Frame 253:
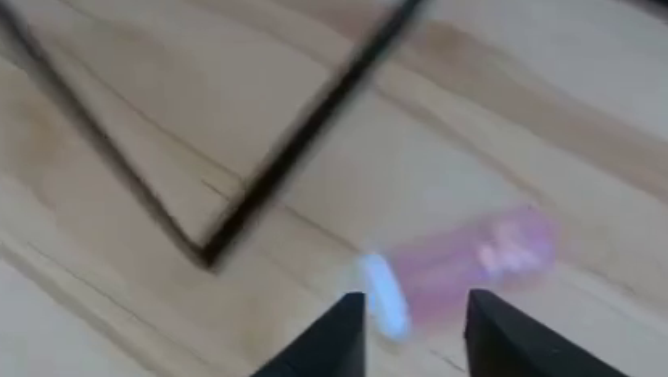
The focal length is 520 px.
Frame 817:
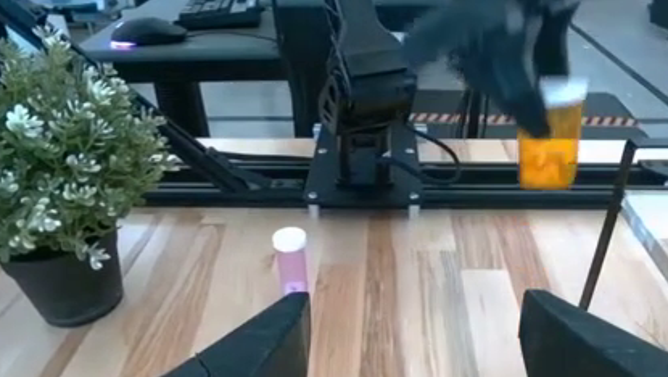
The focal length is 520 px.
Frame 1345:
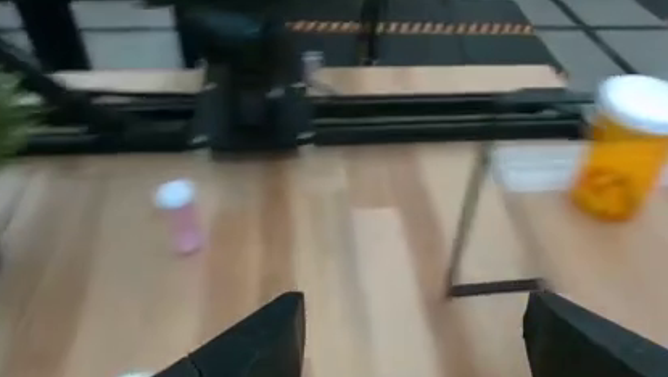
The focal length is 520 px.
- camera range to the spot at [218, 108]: 57.3 centimeters
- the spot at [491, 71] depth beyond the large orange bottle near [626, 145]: 47.0 centimeters
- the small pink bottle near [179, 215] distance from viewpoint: 42.6 centimeters
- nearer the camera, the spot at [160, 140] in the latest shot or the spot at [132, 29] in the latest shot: the spot at [160, 140] in the latest shot
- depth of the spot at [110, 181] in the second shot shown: 37.6 centimeters
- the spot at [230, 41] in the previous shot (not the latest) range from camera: 94.8 centimeters
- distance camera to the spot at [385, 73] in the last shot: 70.8 centimeters
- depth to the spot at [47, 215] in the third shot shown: 49.3 centimeters
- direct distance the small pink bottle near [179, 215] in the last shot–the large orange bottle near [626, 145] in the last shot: 32.4 centimeters
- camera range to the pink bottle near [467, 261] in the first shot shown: 18.0 centimeters
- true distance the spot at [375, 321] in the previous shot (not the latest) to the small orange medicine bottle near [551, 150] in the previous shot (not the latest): 19.1 centimeters
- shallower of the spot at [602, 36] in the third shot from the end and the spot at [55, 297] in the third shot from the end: the spot at [55, 297] in the third shot from the end
